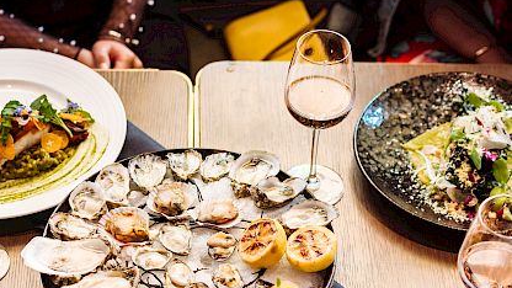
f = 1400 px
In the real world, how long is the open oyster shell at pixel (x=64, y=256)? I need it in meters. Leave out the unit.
0.1
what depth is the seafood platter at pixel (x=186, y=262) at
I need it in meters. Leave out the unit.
1.6
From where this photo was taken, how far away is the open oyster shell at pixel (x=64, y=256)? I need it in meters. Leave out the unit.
1.6
